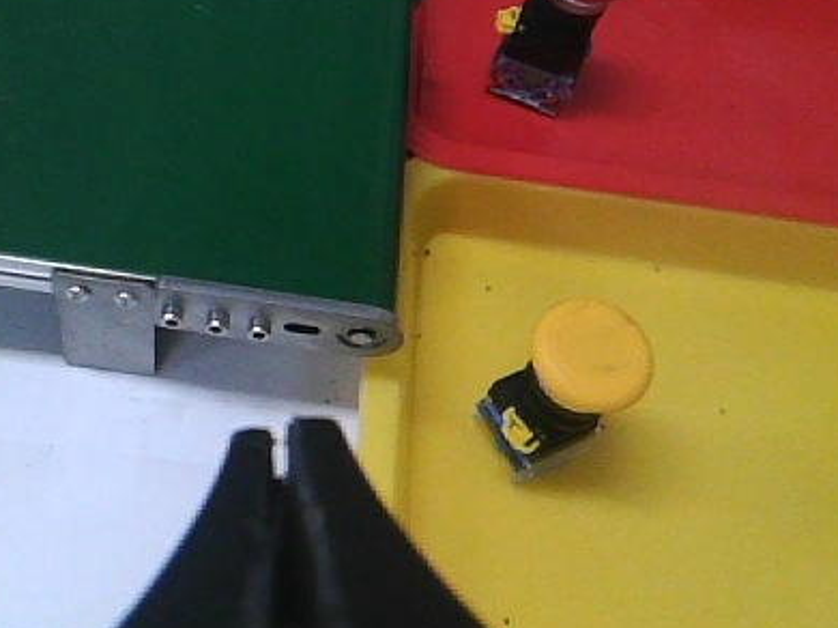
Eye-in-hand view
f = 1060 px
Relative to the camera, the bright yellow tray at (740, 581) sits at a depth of 369 millimetres.
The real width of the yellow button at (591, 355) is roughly 37 millimetres.
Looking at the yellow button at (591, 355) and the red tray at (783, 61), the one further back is the red tray.
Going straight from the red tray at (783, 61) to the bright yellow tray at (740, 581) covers 251 millimetres.
